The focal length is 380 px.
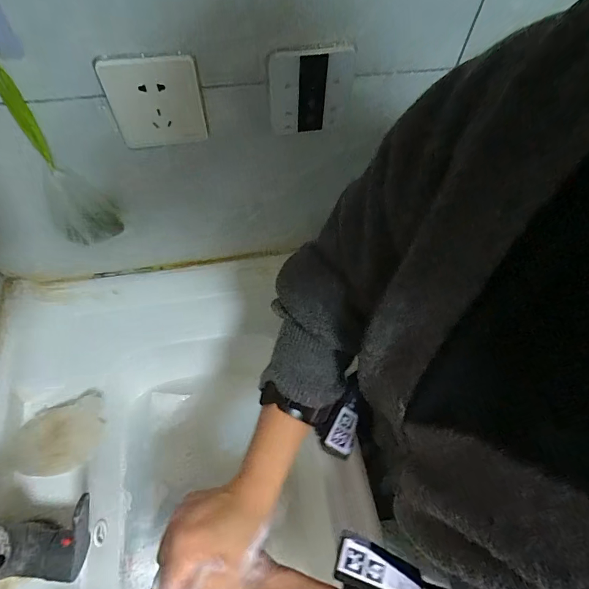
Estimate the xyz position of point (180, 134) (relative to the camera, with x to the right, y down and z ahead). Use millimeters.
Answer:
(-123, -173, 417)

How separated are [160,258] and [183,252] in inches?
1.48

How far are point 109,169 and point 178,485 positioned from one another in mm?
441

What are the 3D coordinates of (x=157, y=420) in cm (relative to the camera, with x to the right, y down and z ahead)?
(-21.7, 19.8, 60.7)

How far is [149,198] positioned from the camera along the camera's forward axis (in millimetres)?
507

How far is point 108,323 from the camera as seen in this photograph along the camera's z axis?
609mm

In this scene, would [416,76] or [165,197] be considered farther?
[165,197]

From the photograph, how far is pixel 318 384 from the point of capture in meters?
0.362

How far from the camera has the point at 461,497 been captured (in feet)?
0.719

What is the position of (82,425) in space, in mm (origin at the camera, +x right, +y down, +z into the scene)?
(-284, 176, 515)

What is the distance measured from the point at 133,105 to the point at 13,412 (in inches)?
16.71

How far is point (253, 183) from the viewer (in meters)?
0.526

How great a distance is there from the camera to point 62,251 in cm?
56.4

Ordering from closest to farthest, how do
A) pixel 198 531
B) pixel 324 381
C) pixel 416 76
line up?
pixel 198 531 → pixel 324 381 → pixel 416 76

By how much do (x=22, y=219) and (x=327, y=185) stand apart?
40.6 centimetres

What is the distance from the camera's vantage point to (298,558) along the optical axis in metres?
0.485

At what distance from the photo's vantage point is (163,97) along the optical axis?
0.377 metres

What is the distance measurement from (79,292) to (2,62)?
0.360 meters

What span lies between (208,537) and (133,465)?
0.312 m

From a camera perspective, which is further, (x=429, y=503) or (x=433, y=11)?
(x=433, y=11)

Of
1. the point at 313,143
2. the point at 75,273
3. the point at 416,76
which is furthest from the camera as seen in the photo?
the point at 75,273

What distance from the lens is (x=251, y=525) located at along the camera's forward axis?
319 millimetres
